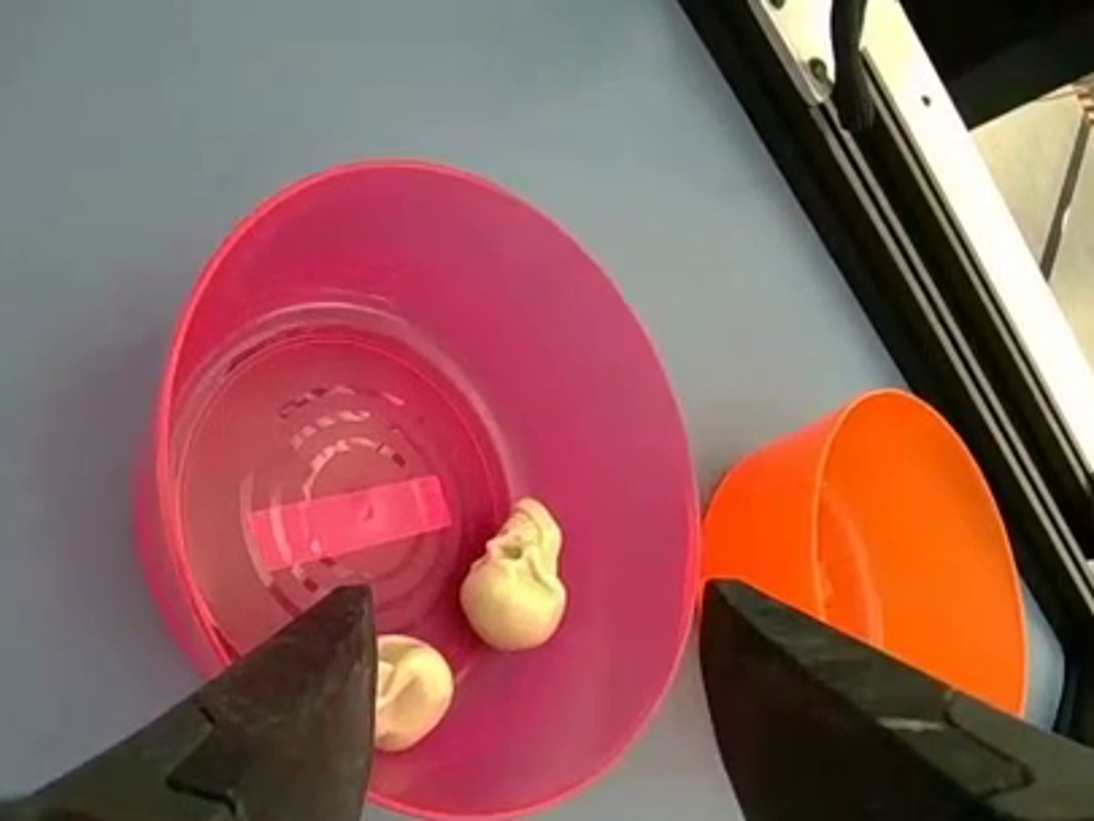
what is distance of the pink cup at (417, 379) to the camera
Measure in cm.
About 20.8 cm

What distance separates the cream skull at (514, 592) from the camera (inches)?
About 7.5 in

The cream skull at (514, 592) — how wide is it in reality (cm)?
About 2.1 cm

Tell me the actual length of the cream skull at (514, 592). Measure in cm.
About 3.1 cm

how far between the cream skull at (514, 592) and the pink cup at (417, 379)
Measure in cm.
About 5.5 cm

